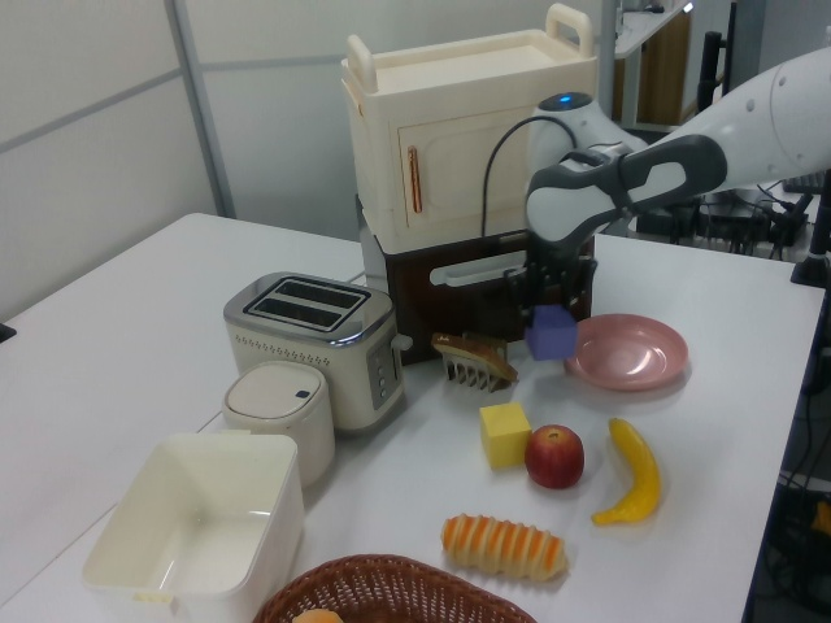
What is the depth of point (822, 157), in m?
0.723
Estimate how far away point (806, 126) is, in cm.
70.8
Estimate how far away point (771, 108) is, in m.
0.731
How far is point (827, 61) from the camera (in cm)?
69.6
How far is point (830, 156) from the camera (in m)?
0.718
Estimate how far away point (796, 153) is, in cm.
73.2
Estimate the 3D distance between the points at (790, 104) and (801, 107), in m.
0.012
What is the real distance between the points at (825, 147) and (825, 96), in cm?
4.6
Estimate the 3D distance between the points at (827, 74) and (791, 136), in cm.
6.0
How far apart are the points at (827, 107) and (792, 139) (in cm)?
4.3
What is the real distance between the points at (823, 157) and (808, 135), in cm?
2.8
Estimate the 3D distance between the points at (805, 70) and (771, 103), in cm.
3.8
